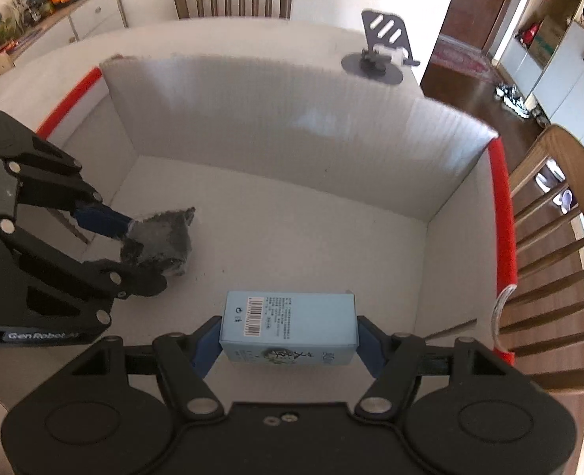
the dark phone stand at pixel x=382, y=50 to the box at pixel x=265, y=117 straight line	0.202 m
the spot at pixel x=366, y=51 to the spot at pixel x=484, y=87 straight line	2.128 m
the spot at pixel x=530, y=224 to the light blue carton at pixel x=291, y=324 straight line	1.552 m
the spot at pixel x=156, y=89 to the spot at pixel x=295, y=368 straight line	0.218 m
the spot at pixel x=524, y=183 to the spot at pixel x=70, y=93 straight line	0.697 m
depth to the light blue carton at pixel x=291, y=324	0.131 m
